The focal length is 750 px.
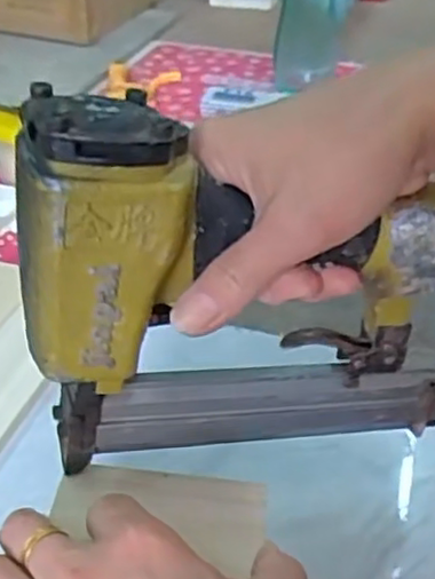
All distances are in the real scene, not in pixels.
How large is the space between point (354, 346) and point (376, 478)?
11.6 centimetres

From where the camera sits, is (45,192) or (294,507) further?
(294,507)

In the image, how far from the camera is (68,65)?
42.90 inches

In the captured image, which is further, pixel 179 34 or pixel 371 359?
pixel 179 34

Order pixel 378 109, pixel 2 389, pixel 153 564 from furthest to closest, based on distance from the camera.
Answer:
1. pixel 2 389
2. pixel 378 109
3. pixel 153 564

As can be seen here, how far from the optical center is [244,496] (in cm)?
35.0

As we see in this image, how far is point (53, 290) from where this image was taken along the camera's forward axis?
0.907 ft

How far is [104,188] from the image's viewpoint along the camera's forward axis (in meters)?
0.264

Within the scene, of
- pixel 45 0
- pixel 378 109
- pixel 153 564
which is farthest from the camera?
pixel 45 0

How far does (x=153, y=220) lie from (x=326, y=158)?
6.6 centimetres

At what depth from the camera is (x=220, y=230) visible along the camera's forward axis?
0.992ft

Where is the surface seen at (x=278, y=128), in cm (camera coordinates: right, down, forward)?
(2.3, -6.0, 30.6)

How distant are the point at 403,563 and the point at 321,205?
0.216m

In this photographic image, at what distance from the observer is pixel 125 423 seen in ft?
1.112

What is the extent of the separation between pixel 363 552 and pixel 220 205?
0.215 m

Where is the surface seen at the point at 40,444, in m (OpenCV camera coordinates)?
(-0.110, 0.096, 0.449)

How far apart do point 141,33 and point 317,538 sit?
94.4 centimetres

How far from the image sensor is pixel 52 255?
26.8cm

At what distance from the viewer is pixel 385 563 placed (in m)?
0.392

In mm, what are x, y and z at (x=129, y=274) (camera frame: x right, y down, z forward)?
(-33, -5, 282)

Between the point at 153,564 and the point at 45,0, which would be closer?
the point at 153,564

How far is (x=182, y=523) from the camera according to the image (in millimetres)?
334
